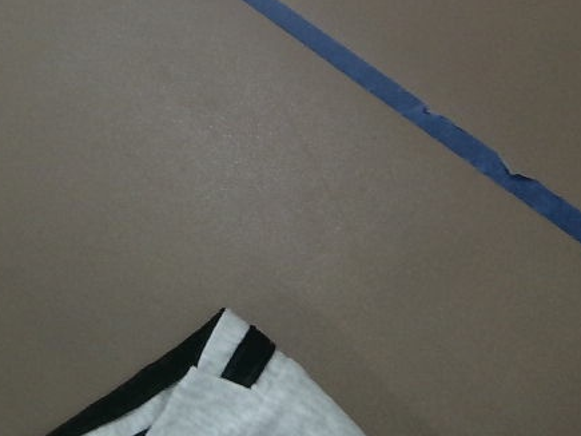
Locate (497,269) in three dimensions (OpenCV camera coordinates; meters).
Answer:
(0.076, 0.019, 0.227)

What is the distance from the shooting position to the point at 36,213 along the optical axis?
0.268 metres

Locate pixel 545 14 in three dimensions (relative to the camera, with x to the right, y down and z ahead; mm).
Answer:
(107, -86, 264)

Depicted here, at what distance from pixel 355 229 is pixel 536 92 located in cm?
9.2

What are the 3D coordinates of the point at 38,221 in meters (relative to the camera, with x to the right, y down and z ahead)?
(-0.110, 0.001, 0.267)

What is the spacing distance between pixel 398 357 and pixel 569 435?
60 millimetres

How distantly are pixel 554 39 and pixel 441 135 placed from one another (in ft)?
0.209

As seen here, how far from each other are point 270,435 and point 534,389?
91 millimetres

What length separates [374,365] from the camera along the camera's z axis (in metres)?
0.221

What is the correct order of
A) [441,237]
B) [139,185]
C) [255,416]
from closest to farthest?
[255,416] → [441,237] → [139,185]

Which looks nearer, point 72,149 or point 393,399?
point 393,399

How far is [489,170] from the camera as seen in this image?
0.242 m

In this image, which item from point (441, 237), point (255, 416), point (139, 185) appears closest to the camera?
point (255, 416)

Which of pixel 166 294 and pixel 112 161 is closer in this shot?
pixel 166 294

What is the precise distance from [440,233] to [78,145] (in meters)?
0.163

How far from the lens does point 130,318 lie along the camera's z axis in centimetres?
24.3

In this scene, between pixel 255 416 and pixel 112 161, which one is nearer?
pixel 255 416

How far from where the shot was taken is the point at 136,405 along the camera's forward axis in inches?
8.89

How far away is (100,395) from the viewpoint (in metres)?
0.233

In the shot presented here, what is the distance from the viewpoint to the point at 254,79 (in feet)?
0.903

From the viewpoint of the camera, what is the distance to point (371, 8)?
279 mm

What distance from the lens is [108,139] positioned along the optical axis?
27.6cm

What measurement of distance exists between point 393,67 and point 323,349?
12.4cm
